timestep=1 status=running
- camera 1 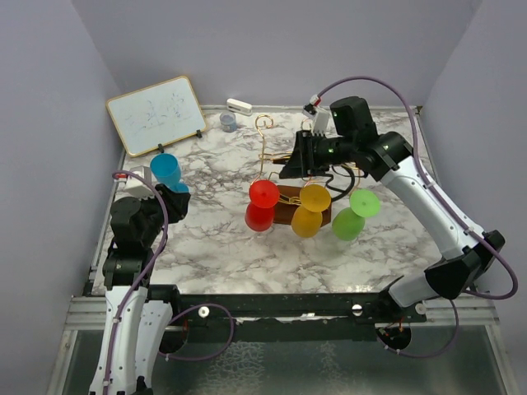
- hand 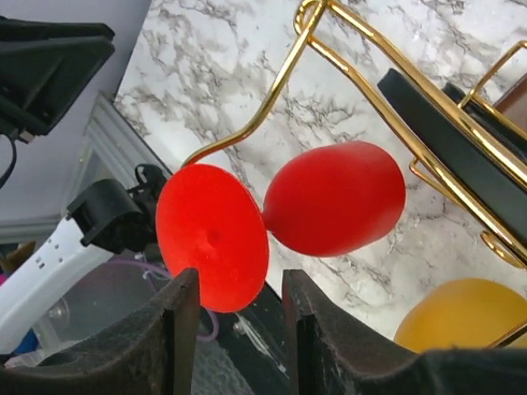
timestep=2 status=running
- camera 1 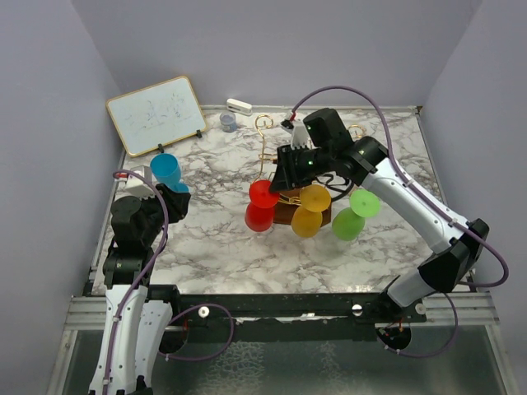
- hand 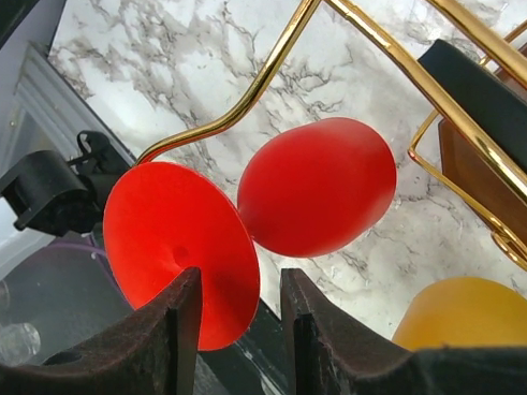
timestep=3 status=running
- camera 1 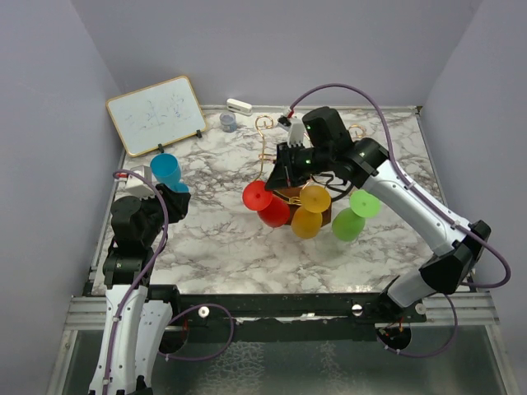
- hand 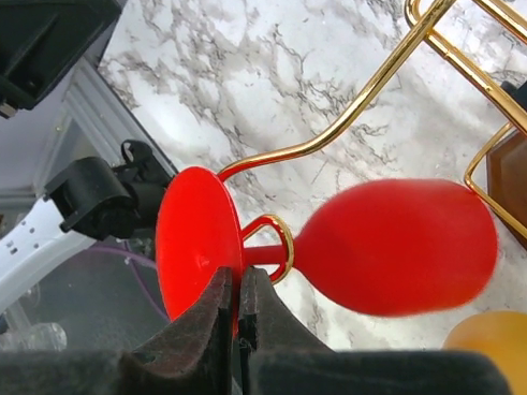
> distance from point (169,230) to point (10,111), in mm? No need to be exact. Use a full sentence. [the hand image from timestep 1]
From point (169,230) to point (10,111) it is 178 millimetres.
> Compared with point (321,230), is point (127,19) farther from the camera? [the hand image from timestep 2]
yes
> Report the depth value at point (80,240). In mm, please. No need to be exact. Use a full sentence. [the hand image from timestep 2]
The estimated depth of point (80,240) from the camera is 626 millimetres.
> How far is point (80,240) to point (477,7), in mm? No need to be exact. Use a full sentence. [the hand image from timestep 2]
The straight-line distance between point (80,240) and point (477,7) is 567 millimetres.
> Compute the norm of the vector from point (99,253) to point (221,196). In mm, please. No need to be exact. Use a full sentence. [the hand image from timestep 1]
Measured in 3D, the distance from point (99,253) to point (221,196) is 381 millimetres.
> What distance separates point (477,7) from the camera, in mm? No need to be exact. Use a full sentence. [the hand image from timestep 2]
Judging by eye, point (477,7) is 329 millimetres from the camera.
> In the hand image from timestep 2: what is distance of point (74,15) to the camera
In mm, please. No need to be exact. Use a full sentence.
Point (74,15) appears at a camera distance of 583 millimetres.
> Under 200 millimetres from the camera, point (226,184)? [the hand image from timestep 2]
no
